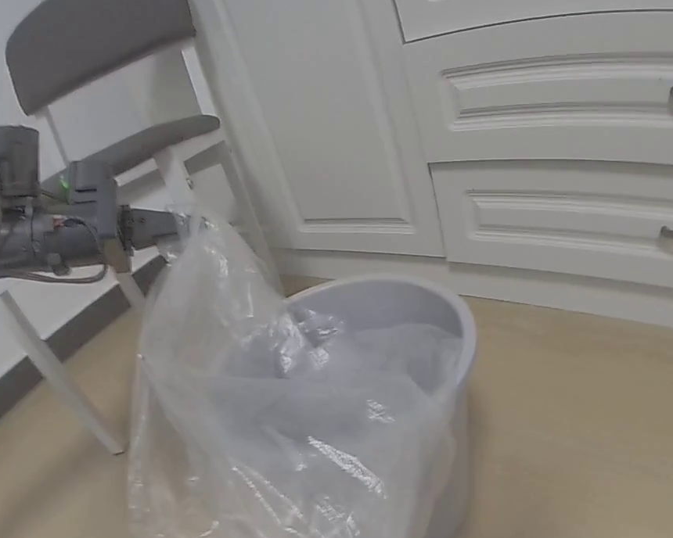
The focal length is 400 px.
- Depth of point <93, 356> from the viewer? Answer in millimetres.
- 1056 mm
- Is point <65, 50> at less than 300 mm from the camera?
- No
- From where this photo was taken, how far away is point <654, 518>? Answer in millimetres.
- 290 mm
